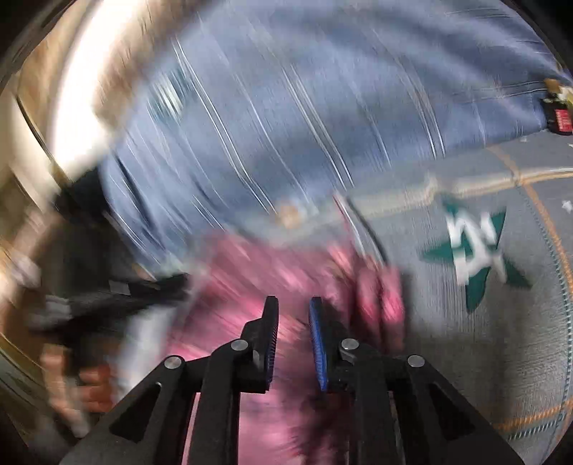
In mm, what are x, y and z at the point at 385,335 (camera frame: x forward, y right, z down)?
(128, 64, 62)

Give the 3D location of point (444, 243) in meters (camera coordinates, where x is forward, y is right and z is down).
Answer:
(0.151, 0.130, 0.001)

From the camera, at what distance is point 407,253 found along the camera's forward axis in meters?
0.169

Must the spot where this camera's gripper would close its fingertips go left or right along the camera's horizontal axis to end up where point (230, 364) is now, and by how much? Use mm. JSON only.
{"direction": "left", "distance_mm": 22}

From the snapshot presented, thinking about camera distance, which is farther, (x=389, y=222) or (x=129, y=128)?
(x=129, y=128)

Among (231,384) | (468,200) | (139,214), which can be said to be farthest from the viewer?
(139,214)

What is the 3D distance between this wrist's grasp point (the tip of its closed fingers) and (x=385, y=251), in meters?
0.105

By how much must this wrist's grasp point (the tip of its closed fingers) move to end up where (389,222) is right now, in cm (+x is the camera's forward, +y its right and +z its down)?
(7.3, 9.9, -5.7)

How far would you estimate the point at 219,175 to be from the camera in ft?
1.219

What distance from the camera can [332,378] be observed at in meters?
0.066

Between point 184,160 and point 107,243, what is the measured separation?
44.1 centimetres

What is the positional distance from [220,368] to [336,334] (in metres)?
0.050

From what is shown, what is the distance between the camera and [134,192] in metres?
0.466

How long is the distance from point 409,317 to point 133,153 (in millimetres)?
605

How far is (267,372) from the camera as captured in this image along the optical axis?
7.0 cm

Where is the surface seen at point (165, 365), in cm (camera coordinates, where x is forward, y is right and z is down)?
(6.3, -4.6, 4.6)

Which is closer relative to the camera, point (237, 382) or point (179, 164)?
point (237, 382)

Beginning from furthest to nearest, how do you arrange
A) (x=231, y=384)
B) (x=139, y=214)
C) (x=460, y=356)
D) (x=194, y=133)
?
(x=139, y=214), (x=194, y=133), (x=460, y=356), (x=231, y=384)

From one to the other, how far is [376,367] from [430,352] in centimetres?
8.3

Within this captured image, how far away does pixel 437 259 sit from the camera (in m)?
0.148

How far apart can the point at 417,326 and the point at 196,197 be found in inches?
16.75

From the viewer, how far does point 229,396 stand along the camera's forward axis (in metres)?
0.053

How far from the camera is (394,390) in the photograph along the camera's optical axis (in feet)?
0.201

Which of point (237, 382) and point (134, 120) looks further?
point (134, 120)

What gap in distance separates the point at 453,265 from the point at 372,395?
135 millimetres

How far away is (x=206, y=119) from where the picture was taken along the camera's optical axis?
1.044 feet

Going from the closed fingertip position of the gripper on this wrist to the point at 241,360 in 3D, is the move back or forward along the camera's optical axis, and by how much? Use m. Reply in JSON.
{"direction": "back", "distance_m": 0.056}
